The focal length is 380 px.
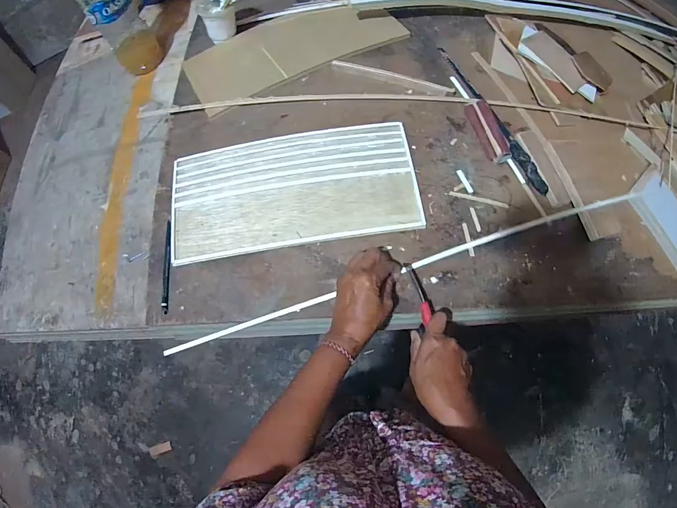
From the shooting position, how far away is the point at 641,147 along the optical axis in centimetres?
53.5

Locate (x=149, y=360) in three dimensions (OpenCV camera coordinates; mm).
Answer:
(-758, 397, 1347)

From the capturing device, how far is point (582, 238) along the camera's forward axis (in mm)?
494

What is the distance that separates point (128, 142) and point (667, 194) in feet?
3.264

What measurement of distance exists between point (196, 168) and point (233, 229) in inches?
4.73

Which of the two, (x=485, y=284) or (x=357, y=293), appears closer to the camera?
(x=357, y=293)

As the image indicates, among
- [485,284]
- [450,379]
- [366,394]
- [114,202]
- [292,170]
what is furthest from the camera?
[366,394]

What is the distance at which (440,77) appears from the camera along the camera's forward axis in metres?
0.581

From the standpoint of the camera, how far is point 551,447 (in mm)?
1164

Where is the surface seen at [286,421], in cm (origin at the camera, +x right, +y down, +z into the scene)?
(-5.2, 16.2, 34.6)

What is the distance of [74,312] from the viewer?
539mm

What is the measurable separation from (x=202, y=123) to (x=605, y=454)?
1758 millimetres

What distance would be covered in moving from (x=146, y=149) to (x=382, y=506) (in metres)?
0.668

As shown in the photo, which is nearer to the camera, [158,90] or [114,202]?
[114,202]

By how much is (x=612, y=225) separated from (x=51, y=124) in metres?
1.137

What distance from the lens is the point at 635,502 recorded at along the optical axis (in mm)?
990

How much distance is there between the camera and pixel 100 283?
21.66 inches

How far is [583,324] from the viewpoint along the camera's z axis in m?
1.327

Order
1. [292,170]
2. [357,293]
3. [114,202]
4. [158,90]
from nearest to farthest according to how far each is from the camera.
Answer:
[357,293], [292,170], [114,202], [158,90]

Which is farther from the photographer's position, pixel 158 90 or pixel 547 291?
pixel 158 90

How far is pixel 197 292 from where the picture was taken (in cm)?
48.1

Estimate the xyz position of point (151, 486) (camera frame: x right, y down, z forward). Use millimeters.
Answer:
(-775, 903, 1200)

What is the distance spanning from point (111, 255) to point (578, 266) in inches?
28.88
